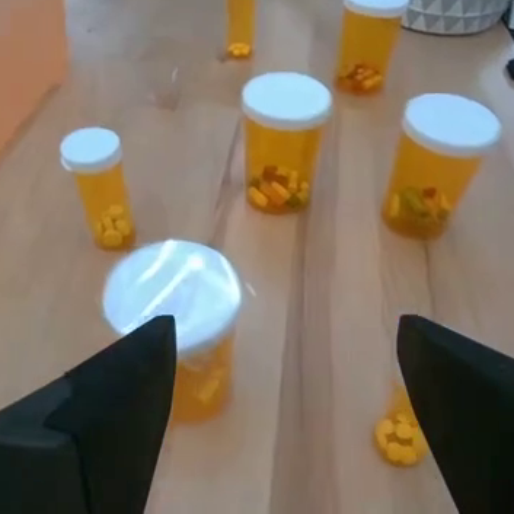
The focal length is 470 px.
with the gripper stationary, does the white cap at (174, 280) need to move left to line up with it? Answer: No
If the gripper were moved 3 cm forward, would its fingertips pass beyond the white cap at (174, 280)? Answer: No
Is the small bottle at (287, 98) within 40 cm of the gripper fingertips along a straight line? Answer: Yes
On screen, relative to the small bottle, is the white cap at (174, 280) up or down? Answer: Down
